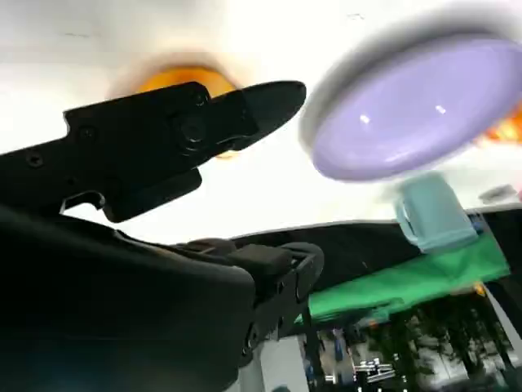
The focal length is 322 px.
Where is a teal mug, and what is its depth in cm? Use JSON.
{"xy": [432, 214], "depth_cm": 44.9}
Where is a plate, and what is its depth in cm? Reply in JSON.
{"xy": [408, 114], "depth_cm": 31.5}
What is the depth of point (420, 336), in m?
3.997
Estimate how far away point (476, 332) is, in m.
3.728
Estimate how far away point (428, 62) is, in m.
0.250
